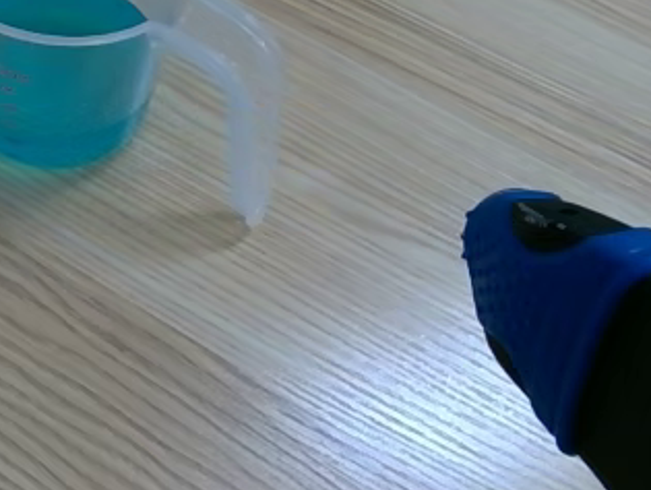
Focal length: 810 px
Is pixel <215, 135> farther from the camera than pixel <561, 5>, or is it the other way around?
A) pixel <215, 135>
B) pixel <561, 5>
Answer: B
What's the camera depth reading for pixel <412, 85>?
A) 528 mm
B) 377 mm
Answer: B
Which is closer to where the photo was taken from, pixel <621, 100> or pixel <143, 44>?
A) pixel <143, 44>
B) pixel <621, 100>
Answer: A
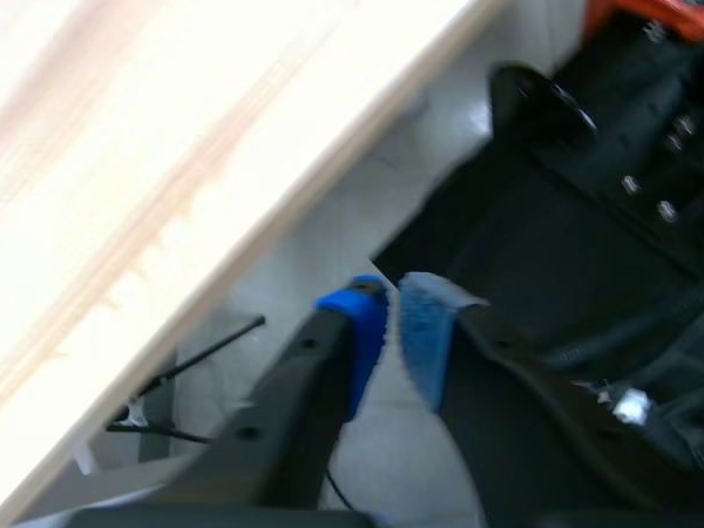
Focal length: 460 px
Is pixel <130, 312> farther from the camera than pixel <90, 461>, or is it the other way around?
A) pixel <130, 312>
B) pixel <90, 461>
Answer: B
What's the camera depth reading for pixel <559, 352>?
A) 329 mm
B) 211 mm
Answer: A
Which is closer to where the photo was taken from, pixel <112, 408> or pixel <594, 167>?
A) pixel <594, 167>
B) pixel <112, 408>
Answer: B
